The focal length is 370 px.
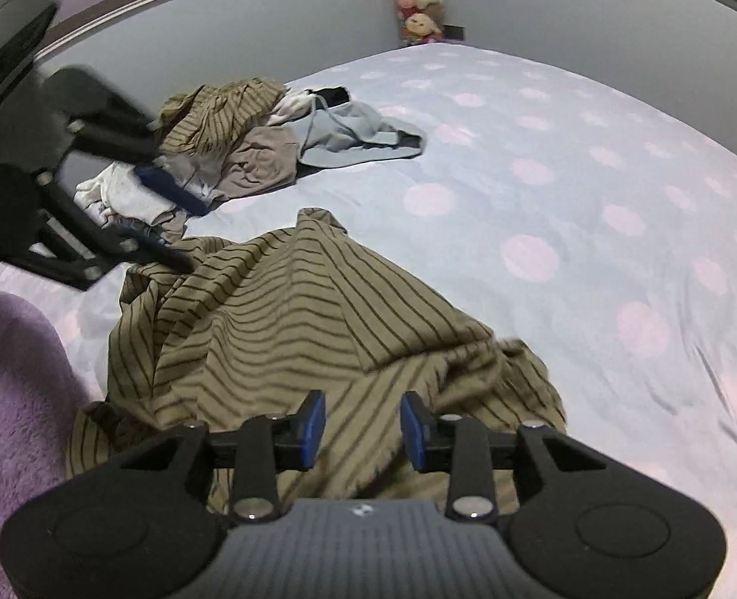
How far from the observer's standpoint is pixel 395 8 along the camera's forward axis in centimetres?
163.9

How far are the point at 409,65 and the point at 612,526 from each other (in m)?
1.003

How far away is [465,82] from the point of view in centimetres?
69.9

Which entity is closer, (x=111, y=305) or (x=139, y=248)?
(x=139, y=248)

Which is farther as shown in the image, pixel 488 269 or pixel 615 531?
pixel 488 269

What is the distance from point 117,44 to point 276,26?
2.441 ft

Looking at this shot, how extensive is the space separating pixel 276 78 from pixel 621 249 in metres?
1.676

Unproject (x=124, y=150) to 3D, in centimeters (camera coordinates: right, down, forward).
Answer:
(-12.5, -7.7, 14.6)

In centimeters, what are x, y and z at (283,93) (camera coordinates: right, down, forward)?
(-13.3, -32.3, 49.7)

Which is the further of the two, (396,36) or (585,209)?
(396,36)

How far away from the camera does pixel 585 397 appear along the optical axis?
0.267m

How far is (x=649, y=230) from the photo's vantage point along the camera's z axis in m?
0.382

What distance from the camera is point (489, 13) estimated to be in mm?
1410

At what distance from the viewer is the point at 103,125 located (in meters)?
0.134

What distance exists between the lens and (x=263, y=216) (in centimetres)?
43.5

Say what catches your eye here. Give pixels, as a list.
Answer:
- fluffy lilac sleeve (17, 384)

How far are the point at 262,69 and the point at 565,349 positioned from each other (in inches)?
67.19

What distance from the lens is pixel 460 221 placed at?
40.3 cm
